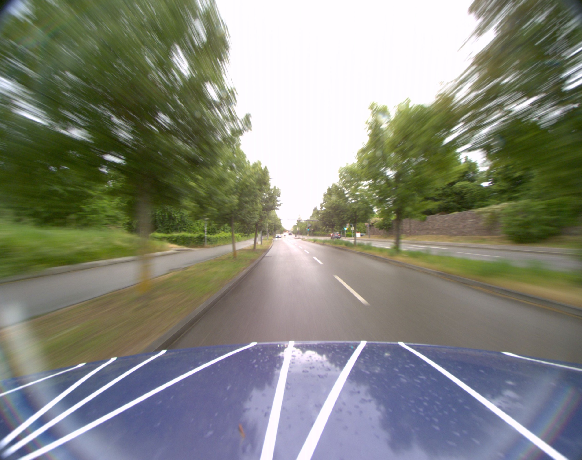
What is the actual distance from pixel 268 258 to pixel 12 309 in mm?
11059

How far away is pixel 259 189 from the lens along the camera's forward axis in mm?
11092

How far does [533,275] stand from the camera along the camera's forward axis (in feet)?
18.6

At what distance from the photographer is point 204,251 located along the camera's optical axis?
59.4 feet

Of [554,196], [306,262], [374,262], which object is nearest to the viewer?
[554,196]

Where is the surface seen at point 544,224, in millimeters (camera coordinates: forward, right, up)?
(16124, 19262, 387)

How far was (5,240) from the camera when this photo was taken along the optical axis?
7.02 metres

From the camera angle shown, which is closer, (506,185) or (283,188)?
(283,188)

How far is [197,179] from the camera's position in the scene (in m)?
5.66

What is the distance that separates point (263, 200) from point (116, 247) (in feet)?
34.3

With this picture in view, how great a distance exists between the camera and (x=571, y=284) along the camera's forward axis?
5.31 m

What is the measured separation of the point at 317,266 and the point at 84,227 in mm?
23496

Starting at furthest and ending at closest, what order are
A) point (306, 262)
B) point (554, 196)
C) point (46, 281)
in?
point (306, 262) → point (46, 281) → point (554, 196)

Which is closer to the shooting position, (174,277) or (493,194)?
(174,277)

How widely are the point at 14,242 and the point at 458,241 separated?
32.1 metres

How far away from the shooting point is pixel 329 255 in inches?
581

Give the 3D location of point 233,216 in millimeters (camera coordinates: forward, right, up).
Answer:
(11922, -3204, 760)

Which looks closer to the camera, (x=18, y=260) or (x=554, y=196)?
(x=554, y=196)

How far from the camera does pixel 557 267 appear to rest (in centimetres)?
843

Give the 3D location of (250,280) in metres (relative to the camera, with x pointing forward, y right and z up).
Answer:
(7.80, -1.49, -1.87)

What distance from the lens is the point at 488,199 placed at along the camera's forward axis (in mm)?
25455

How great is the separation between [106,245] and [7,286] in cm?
462

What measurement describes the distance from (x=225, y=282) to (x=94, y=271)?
232 inches
